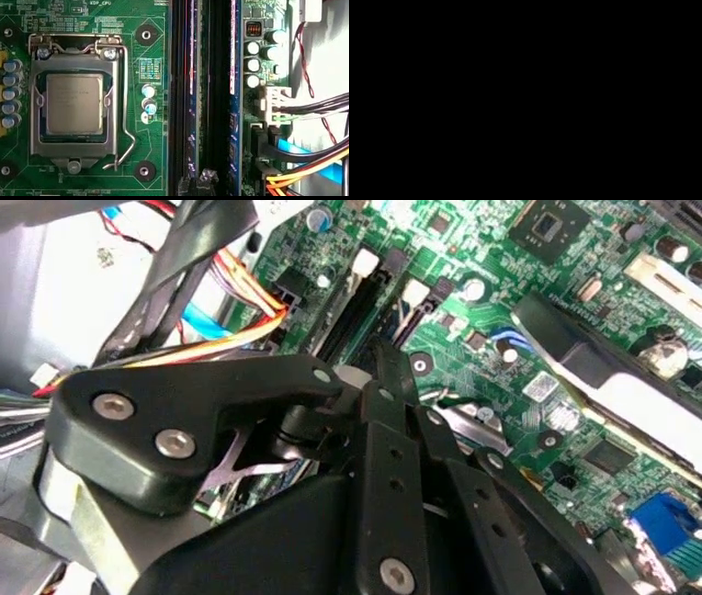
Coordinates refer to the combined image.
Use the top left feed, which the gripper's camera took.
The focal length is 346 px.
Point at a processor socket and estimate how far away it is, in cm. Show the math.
Pixel: (75, 104)
Endpoints: (74, 74), (74, 135)
Apparent size = 135 - 74 = 61 px
Actual size ~ 3.3 cm
Depth = focal length * actual size / apparent size = 346 * 3.3 / 61 = 18.7 cm
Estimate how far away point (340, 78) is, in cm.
21.0
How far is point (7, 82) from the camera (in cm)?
17.8
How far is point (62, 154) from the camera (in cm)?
18.2
